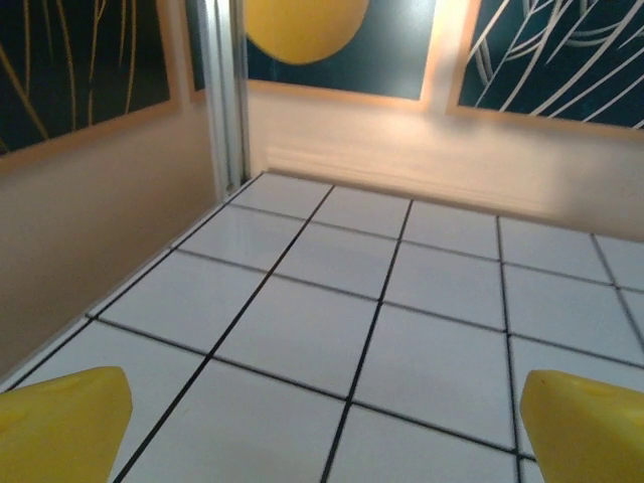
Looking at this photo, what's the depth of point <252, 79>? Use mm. It's about 500 mm away.
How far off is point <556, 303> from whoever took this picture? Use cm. 33.6 cm from the camera.
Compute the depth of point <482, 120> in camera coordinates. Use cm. That's 43.9 cm.
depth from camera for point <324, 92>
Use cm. I'd estimate 47.8 cm.
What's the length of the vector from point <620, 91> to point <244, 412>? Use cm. I'd say 44.9 cm.
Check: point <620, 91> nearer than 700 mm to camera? Yes
